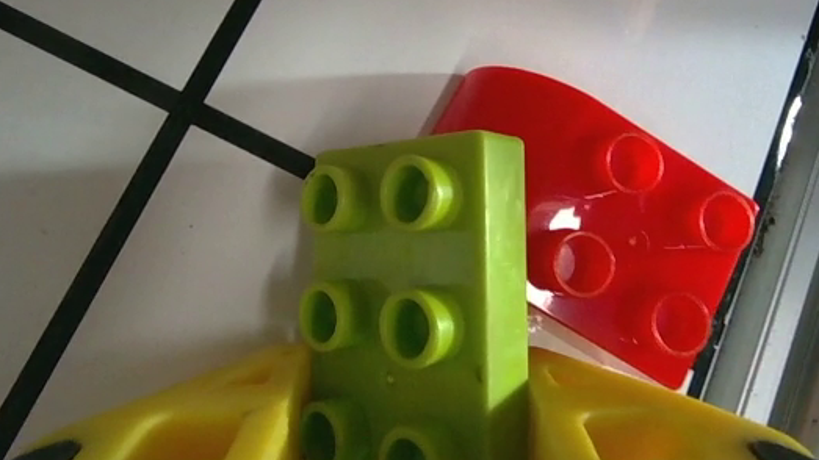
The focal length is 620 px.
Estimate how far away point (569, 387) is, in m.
0.078
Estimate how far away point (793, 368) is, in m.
0.110
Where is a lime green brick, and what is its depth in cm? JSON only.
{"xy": [415, 291], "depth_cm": 7.2}
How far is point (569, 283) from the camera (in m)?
0.085
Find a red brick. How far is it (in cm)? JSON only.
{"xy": [627, 244], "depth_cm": 8.8}
